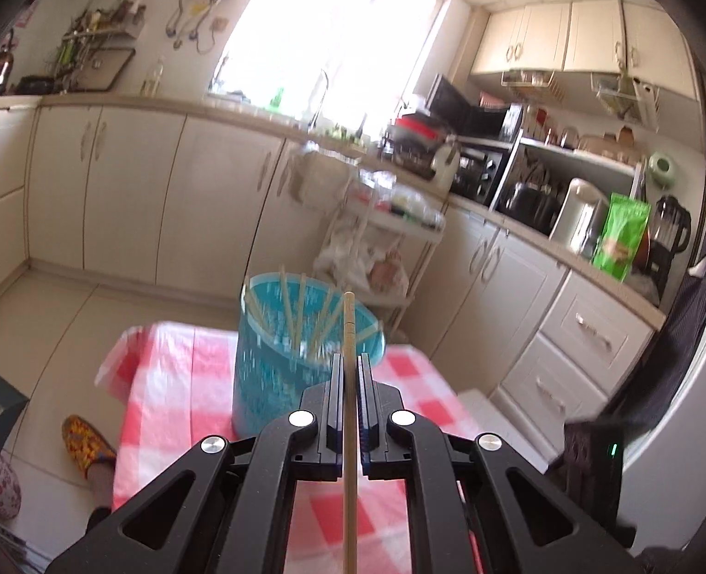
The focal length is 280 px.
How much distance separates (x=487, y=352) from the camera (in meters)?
0.903

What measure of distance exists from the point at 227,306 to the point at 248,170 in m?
0.564

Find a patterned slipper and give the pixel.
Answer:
(87, 445)

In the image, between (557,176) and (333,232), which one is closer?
(333,232)

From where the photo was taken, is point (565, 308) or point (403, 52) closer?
point (565, 308)

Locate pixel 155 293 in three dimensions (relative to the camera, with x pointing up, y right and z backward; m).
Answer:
(-0.026, -0.815, -0.967)

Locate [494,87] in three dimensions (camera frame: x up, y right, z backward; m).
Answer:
(1.246, 0.897, -1.286)

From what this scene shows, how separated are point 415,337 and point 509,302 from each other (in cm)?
49.8

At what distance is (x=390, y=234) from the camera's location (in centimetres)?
92.5

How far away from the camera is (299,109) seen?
1316 millimetres

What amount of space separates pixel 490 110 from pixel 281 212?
1305 millimetres

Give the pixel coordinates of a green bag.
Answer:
(621, 235)

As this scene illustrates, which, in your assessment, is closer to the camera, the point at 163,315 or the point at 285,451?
the point at 285,451

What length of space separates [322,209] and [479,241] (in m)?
0.606

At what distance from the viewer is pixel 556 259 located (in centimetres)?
71.2

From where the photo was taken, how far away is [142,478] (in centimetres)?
15.8

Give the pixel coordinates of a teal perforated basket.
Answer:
[278,364]

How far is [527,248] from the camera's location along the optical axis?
32.12 inches

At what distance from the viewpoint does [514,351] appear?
2.640 feet

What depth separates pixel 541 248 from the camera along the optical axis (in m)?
0.769
